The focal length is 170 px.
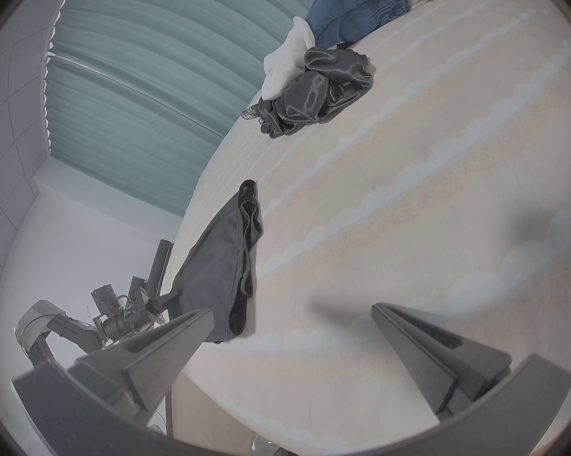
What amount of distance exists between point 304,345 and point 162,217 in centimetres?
293.8

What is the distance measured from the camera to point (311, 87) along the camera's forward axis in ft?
0.595

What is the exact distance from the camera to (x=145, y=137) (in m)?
1.422

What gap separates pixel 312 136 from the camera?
0.204 m

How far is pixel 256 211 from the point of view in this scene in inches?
9.44

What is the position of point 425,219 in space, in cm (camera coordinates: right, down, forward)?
(7.7, -0.4, 7.9)

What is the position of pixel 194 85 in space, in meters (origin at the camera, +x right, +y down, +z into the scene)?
(-0.785, -1.216, 1.116)

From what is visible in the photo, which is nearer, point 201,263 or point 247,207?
point 247,207

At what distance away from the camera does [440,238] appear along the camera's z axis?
0.070 m

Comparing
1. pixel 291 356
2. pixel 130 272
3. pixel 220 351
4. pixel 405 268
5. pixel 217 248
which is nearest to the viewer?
pixel 405 268

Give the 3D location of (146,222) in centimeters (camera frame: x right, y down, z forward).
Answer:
(-203.8, -6.9, 213.1)

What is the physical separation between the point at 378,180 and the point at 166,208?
299.8cm

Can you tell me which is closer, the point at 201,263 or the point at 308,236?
the point at 308,236

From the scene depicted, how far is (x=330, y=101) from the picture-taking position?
0.588 ft

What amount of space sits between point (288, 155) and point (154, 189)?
8.544 feet

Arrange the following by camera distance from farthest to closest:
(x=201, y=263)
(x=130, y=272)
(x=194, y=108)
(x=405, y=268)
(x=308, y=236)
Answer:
(x=130, y=272), (x=194, y=108), (x=201, y=263), (x=308, y=236), (x=405, y=268)

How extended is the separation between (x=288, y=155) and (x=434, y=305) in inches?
9.05

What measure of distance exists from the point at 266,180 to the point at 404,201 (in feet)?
0.674

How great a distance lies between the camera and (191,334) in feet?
0.227

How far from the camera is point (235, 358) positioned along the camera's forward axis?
162mm

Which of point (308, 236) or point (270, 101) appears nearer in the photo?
point (308, 236)

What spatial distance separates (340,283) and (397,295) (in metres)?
0.038

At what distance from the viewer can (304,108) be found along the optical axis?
0.198 m
